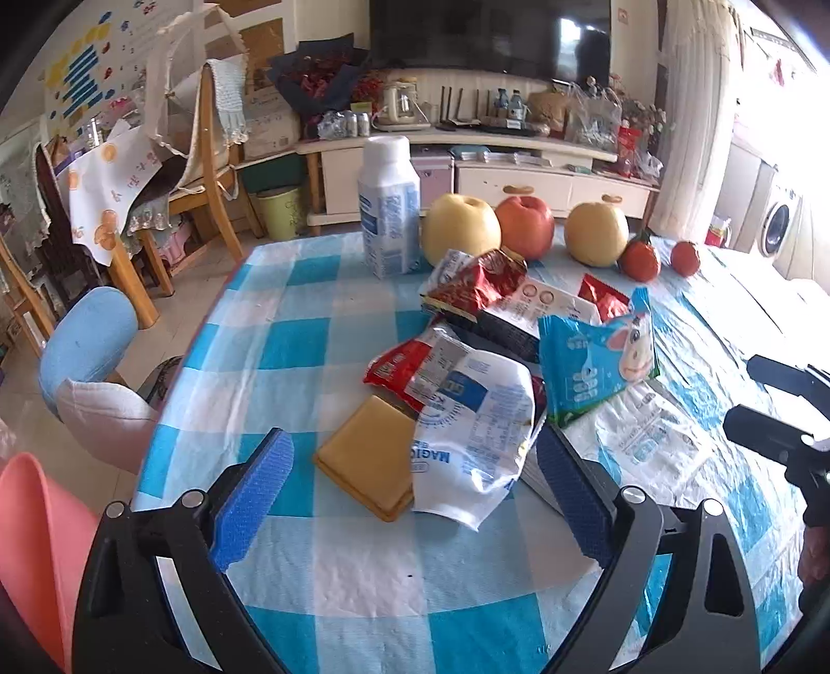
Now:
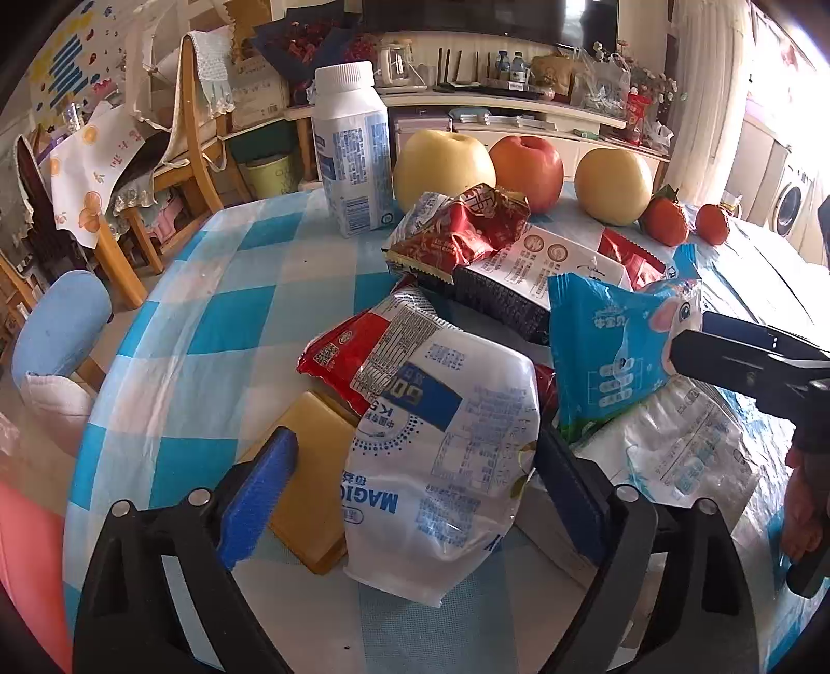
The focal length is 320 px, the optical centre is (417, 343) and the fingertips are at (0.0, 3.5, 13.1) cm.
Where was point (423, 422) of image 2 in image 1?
[464, 407]
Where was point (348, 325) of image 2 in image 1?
[400, 349]
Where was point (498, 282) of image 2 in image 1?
[504, 320]
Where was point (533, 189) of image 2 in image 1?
[529, 243]
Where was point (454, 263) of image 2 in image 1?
[477, 308]
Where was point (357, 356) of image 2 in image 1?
[409, 371]
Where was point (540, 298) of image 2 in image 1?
[533, 331]
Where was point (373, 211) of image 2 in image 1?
[405, 259]
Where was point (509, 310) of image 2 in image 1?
[512, 339]
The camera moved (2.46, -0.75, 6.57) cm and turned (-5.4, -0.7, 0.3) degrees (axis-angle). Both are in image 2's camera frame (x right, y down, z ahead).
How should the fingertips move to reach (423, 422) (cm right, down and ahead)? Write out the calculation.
Match in image 1: (464, 407)
Lens distortion: small
With the camera's turn undone = (464, 407) rotated by (5.4, 0.7, -0.3) degrees = (468, 376)
Shift in y = 376 - 422 = -46 px
Pixels from centre = 376 - 343 = 33 px
Depth = (focal length * move down - pixels from centre * move ahead) / shift = (320 * (-0.75) - 33 * 6.57) / (-46) = (-240 - 216.81) / (-46) = -456.81 / (-46) = 9.9 cm
Right of the camera = (x - centre x) * depth / focal length = (423 - 417) * 9.9 / 320 = 0.2 cm
Down from the camera = (y - centre y) * depth / focal length = (422 - 343) * 9.9 / 320 = 2.4 cm
From the fingertips = (right, down, depth) - fingertips = (0.2, 2.4, 9.9) - (0.0, 3.5, 13.1) = (0.2, -1.1, -3.2) cm
Between the fingers? maybe
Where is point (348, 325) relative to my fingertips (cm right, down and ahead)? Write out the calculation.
Match in image 1: (400, 349)
Lens distortion: small
With the camera's turn undone = (400, 349) rotated by (5.4, 0.7, -0.3) degrees = (404, 319)
Shift in x = 404 - 348 = 56 px
Pixels from centre = 404 - 417 = -13 px
Depth = (focal length * move right - pixels from centre * move ahead) / shift = (320 * 2.46 - (-13) * 6.57) / 56 = (787.2 - (-85.41)) / 56 = 872.61 / 56 = 15.6 cm
Right of the camera = (x - centre x) * depth / focal length = (348 - 417) * 15.6 / 320 = -3.4 cm
Down from the camera = (y - centre y) * depth / focal length = (325 - 343) * 15.6 / 320 = -0.9 cm
From the fingertips = (right, down, depth) - fingertips = (-3.4, -0.9, 15.6) - (0.0, 3.5, 13.1) = (-3.4, -4.4, 2.5) cm
Between the fingers? no
